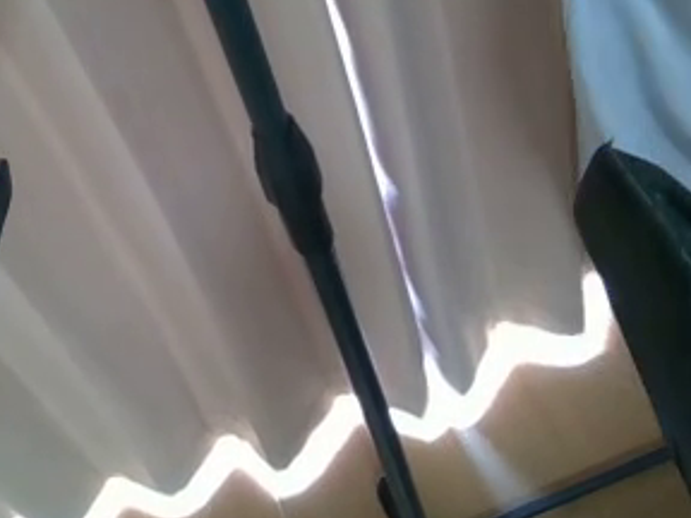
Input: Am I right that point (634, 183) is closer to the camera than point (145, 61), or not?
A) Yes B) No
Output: A
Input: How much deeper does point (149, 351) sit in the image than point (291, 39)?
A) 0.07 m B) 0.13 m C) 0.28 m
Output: C
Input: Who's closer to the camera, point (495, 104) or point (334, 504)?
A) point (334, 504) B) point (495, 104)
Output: B
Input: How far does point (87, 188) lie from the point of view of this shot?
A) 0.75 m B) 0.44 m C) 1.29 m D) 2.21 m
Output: A
